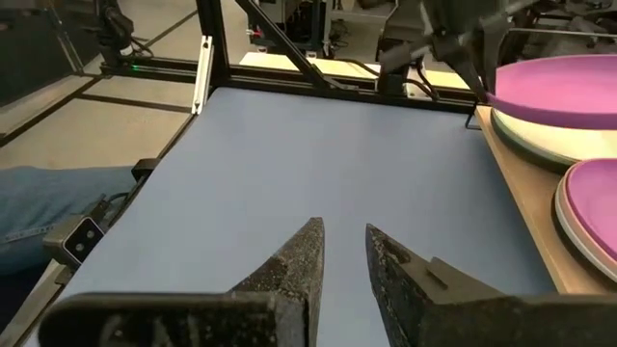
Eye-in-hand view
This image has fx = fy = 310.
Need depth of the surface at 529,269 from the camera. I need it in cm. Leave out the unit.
37
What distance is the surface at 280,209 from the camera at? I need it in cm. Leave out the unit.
43
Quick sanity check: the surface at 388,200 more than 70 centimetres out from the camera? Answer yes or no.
No.
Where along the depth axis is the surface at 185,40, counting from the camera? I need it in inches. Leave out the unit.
117
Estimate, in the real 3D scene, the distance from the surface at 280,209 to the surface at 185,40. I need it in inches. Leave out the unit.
123
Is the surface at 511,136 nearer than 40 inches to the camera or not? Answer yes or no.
Yes.
